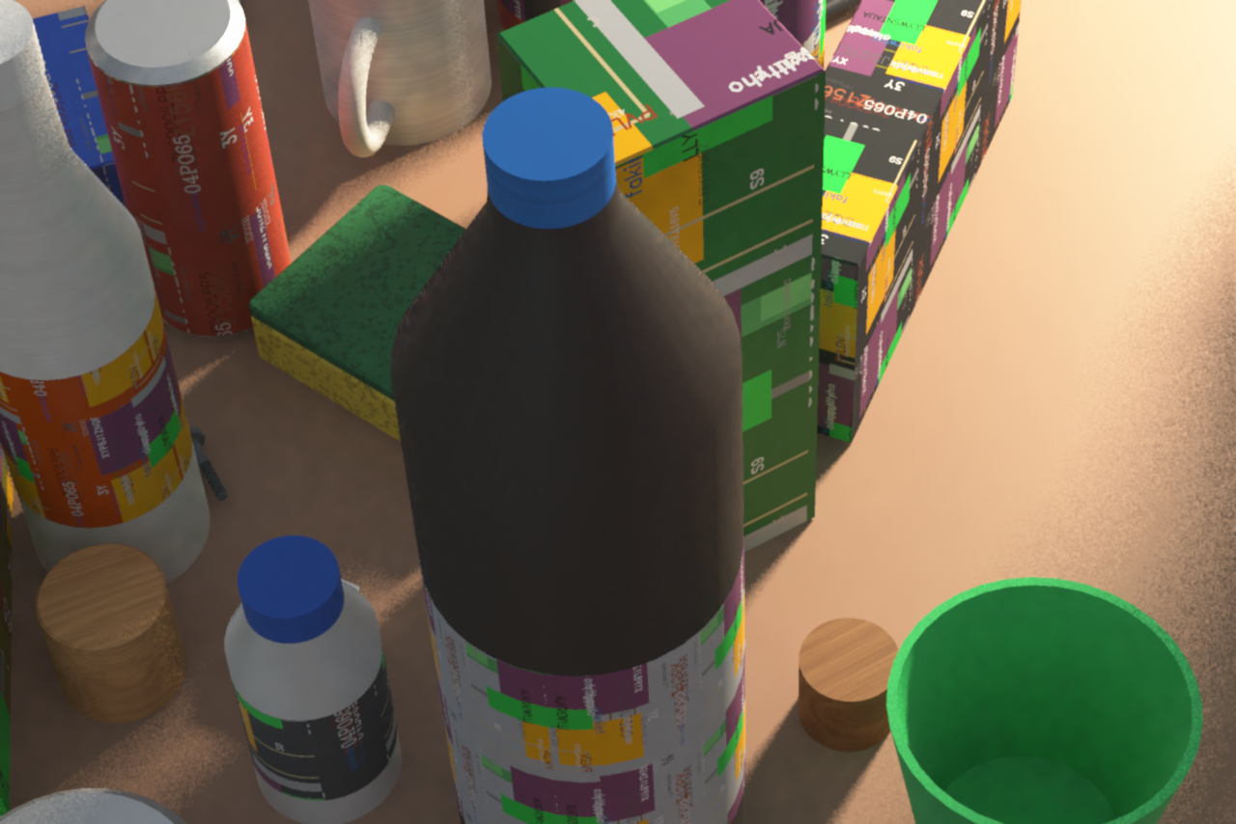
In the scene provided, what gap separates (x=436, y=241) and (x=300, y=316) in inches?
2.27

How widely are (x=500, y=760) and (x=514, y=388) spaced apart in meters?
0.153

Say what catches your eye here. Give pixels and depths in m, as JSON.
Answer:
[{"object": "mug", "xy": [401, 68], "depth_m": 1.056}]

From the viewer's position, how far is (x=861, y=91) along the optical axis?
0.965 metres

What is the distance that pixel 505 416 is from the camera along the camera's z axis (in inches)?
26.68

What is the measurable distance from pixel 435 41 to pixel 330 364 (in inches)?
5.48

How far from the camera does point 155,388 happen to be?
89.8 centimetres

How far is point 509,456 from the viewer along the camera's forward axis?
2.235 feet

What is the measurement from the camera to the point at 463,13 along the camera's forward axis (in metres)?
1.053

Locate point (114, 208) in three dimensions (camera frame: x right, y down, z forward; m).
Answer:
(-0.152, -0.061, 0.858)

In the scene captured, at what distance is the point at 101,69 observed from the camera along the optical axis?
3.057 feet

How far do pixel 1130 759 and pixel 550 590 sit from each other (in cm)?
24.0

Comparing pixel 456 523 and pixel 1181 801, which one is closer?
pixel 456 523

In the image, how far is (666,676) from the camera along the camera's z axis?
754 mm

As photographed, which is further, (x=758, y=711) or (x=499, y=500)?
(x=758, y=711)

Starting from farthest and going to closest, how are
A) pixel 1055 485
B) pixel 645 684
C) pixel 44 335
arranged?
pixel 1055 485
pixel 44 335
pixel 645 684

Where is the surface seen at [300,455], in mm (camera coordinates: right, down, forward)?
(-111, 15, 992)

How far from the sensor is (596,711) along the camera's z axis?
29.76 inches
